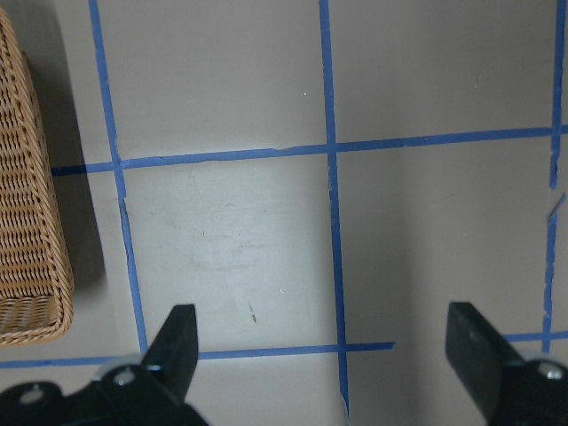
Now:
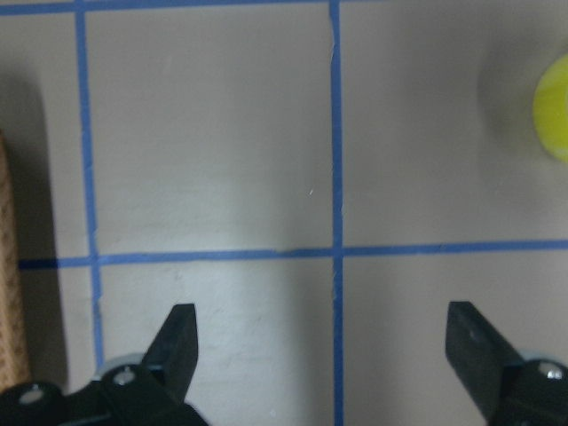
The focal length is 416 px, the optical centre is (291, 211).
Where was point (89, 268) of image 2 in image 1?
[113, 172]
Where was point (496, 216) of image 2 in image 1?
[475, 108]
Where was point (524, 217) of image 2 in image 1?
[501, 107]
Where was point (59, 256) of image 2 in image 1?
[87, 162]
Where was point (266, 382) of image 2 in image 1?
[274, 265]
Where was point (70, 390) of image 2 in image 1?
[107, 278]
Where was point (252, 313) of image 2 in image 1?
[258, 206]
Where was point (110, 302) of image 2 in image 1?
[134, 201]
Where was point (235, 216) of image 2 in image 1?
[238, 119]
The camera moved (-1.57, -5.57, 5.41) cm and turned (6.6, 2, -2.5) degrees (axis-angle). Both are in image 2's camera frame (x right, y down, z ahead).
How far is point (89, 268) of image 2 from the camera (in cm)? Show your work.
Match in image 1: (113, 172)
Lens distortion: small
With the camera's turn undone = (113, 172) rotated by (-6.6, -2, 2.5) degrees = (97, 212)
Disparity in y = 212 - 268 = -56 px
Pixels from centre = 212 - 211 = 1 px
Depth = (focal length * move down - pixels from centre * move ahead) / disparity = (416 * (-5.57) - 1 * 5.41) / (-56) = (-2317.12 - 5.41) / (-56) = -2322.53 / (-56) = 41.5 cm
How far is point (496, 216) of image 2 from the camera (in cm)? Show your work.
Match in image 1: (475, 108)
Lens distortion: small
With the camera's turn undone = (475, 108) rotated by (-6.6, -2, 2.5) degrees = (458, 166)
Disparity in y = 166 - 216 = -50 px
Pixels from centre = 166 - 211 = -45 px
Depth = (focal length * move down - pixels from centre * move ahead) / disparity = (416 * (-5.57) - (-45) * 5.41) / (-50) = (-2317.12 - (-243.45)) / (-50) = -2073.67 / (-50) = 41.5 cm
